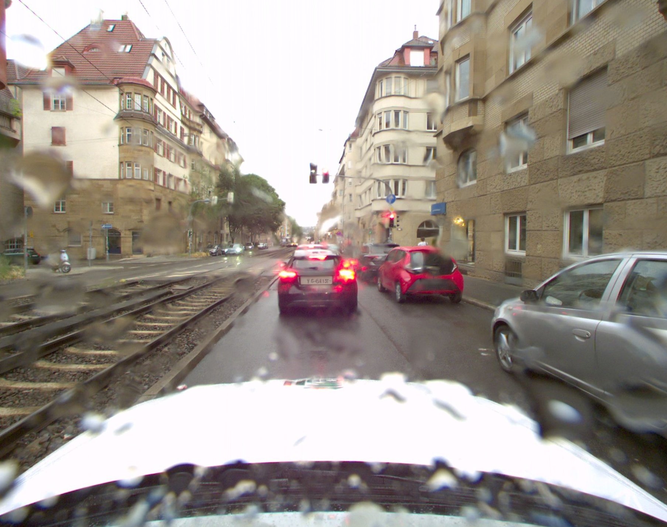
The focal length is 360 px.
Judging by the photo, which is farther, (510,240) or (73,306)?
(510,240)

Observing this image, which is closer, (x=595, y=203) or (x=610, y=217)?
(x=610, y=217)

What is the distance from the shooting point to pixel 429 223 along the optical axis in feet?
130

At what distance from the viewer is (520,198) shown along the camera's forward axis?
12.0 meters

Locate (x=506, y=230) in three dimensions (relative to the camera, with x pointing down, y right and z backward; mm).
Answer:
(-1162, 6027, -13078)

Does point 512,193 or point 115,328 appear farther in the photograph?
point 512,193

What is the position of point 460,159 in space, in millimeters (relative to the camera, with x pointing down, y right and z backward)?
(-4772, 5792, -16804)

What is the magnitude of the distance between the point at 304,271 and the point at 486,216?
9372mm

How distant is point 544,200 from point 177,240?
40456mm

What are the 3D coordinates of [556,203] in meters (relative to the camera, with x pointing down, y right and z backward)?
(-1.64, 6.07, -10.23)

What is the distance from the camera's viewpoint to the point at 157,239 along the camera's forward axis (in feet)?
124

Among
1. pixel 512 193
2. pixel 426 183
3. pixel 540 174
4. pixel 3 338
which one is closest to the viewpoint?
pixel 3 338

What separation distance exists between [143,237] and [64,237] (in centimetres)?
727

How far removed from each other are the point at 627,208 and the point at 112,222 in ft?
122

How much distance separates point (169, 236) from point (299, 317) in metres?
37.0

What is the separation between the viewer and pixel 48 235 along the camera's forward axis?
32551 millimetres

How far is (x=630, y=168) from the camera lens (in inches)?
314

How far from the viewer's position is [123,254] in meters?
29.6

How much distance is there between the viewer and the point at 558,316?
359 cm

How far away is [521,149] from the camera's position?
12.2m

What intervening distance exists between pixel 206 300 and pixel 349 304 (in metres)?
4.82

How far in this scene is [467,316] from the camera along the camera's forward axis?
787cm

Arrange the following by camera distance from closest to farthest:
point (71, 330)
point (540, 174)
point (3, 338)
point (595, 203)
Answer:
point (3, 338) → point (71, 330) → point (595, 203) → point (540, 174)
